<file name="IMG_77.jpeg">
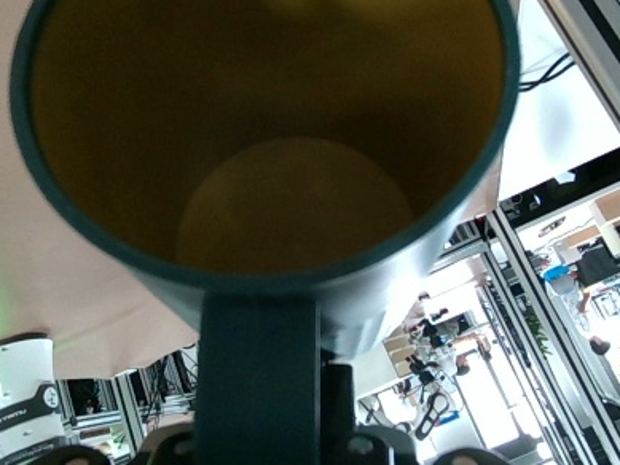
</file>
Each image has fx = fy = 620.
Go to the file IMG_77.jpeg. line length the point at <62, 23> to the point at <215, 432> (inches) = 3.0
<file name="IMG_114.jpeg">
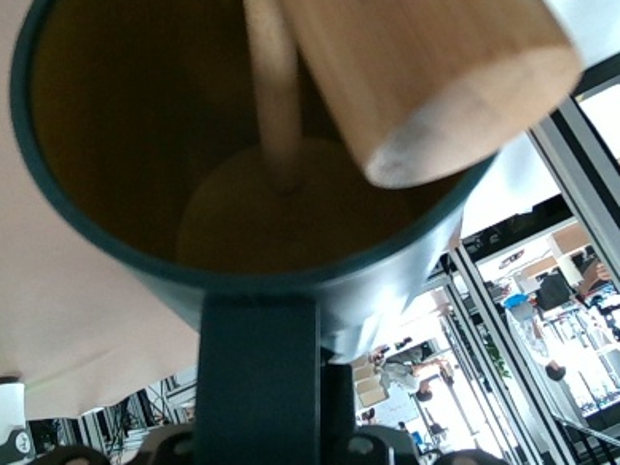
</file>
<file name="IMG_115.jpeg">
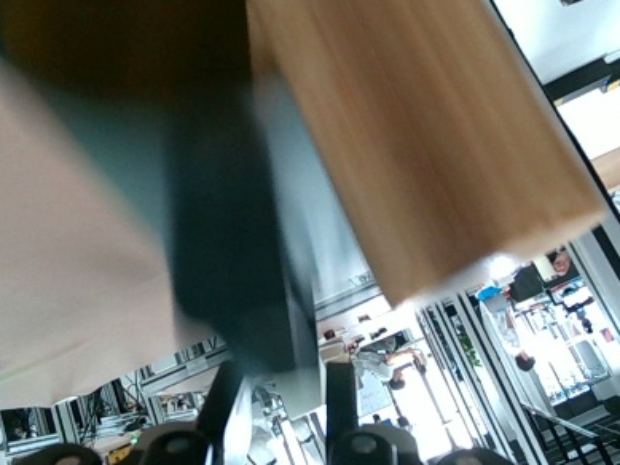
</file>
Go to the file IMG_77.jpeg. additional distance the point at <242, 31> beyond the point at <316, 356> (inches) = 1.9
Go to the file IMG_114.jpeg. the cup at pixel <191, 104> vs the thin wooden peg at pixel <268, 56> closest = thin wooden peg
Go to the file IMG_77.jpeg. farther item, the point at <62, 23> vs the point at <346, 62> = point at <346, 62>
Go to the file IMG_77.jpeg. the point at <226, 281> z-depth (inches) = 3.5
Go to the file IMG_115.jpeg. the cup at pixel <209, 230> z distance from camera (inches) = 5.1
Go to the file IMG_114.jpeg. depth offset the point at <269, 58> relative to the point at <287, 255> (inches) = -2.2
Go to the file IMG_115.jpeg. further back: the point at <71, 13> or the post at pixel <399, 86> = point at <71, 13>
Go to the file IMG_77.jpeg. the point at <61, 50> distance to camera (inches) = 4.3
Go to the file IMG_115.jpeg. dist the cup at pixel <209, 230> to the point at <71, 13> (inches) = 1.9
